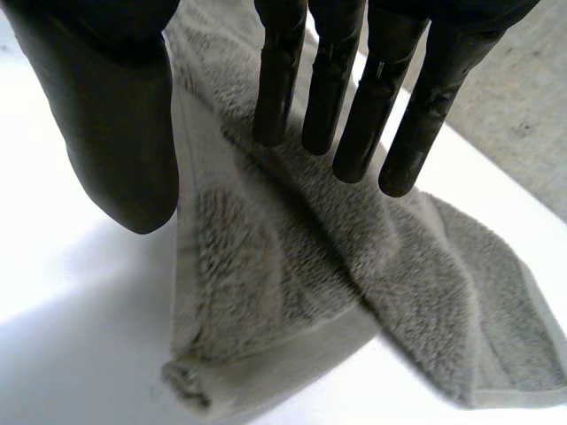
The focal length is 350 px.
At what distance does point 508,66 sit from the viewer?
1.957ft

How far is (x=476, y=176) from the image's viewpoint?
0.55 metres

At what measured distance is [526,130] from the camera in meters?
0.60

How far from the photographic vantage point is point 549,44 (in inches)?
21.95

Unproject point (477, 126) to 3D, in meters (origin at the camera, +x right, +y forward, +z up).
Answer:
(0.368, 0.645, 0.155)

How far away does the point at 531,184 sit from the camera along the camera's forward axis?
0.61 meters

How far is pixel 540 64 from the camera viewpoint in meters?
0.57

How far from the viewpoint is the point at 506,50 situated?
0.59 metres

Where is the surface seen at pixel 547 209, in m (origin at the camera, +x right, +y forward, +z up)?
(0.464, 0.601, 0.000)

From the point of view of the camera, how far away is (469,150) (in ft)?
1.94

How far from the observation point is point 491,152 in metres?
0.64

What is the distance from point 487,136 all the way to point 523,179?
0.320 feet

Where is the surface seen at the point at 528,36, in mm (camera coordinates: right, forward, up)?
(410, 572, 286)
